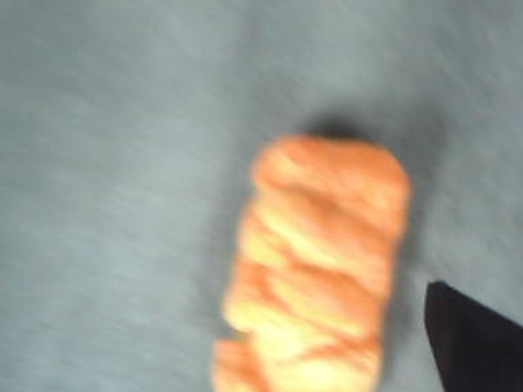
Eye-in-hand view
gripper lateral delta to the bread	right 4.0 cm
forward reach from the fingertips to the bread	8.1 cm
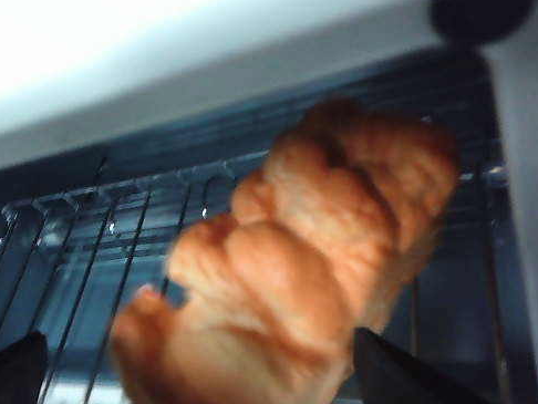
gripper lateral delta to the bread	right 2.2 cm
